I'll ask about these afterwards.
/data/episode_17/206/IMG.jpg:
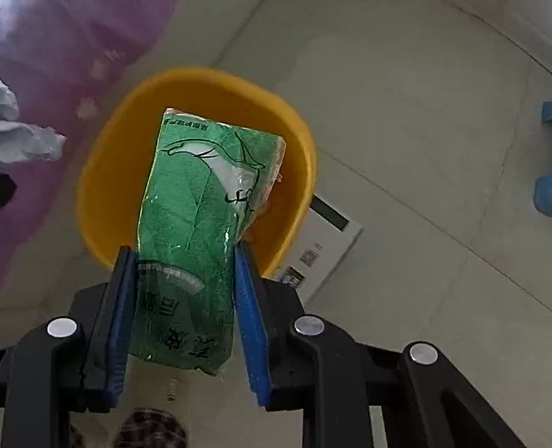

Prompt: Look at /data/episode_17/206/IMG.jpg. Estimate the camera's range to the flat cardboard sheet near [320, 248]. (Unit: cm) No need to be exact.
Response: Around 58cm.

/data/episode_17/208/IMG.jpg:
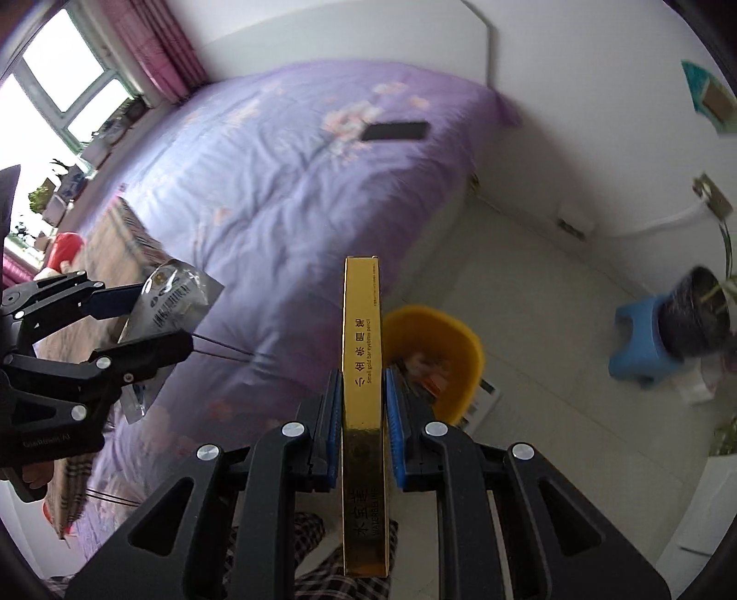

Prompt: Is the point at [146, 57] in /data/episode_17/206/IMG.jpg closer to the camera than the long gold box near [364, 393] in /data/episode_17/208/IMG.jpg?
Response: Nope.

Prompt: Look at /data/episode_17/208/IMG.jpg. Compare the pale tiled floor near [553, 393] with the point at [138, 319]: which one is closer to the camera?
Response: The point at [138, 319].

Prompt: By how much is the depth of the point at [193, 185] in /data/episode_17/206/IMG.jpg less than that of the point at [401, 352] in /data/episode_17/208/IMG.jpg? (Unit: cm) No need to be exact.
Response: 55cm.

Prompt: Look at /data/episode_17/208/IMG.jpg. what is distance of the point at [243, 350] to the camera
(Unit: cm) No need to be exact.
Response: Around 45cm.

